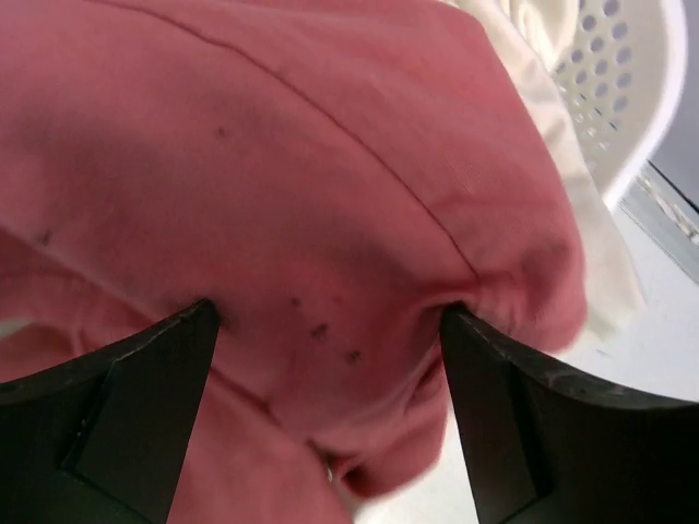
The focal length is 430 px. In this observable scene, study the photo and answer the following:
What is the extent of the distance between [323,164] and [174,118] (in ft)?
0.161

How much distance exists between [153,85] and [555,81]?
175 millimetres

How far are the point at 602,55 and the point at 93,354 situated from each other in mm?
236

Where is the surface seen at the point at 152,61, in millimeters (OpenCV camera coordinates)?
(-59, -64, 133)

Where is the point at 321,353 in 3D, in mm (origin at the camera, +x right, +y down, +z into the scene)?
(-7, 30, 150)

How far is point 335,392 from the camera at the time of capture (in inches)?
6.02

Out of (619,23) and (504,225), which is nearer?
(504,225)

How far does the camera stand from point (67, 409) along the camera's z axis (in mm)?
73

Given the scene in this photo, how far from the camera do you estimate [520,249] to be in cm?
13.5

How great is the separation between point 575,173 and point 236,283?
14.5 cm

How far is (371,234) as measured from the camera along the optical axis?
0.136 meters

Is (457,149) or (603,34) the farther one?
(603,34)

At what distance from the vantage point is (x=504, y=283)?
0.137 meters

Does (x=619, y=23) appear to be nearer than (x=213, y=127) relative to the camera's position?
No

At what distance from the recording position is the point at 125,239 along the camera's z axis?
0.459ft

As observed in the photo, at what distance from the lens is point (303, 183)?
135 mm

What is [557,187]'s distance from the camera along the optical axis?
14.0 centimetres

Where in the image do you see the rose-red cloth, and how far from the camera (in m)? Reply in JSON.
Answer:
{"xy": [273, 164], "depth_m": 0.135}
